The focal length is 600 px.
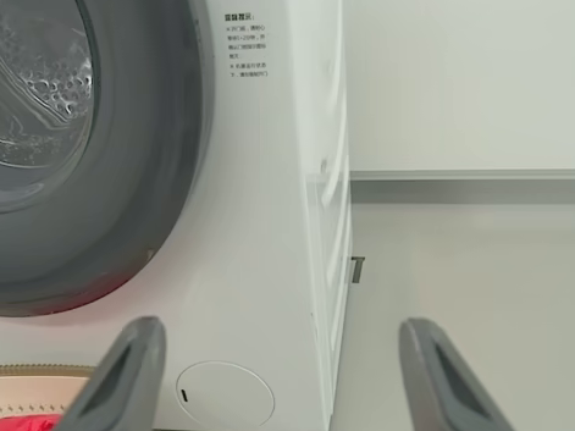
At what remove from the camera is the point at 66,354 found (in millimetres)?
634

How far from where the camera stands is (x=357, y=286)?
0.979 metres

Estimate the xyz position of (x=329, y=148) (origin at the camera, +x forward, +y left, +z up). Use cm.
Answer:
(65.7, -4.3, 7.0)

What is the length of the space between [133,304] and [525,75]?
78.8 centimetres

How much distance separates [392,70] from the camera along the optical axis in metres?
1.092

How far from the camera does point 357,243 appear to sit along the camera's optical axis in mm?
1109

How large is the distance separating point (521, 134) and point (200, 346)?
0.752m

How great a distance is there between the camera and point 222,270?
560mm

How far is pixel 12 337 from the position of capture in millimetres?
636

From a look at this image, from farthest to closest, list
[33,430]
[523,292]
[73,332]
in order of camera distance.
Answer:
[523,292] > [73,332] > [33,430]

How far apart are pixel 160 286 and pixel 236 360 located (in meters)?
0.114

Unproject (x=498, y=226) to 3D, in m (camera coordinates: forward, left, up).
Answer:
(1.111, -0.380, -0.021)

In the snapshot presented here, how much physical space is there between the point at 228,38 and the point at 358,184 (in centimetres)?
89.6

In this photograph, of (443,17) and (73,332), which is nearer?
(73,332)

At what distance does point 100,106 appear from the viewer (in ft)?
1.550

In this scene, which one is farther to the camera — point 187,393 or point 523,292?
point 523,292

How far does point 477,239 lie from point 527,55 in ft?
1.002

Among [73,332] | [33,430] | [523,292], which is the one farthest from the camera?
[523,292]

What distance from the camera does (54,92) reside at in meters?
0.546

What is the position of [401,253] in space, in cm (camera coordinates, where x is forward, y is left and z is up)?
(106.3, -19.8, -6.6)

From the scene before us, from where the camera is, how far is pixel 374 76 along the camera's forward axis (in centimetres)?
110.3

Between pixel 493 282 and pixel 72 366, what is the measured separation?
65.1 cm

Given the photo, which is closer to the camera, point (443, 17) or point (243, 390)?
point (243, 390)
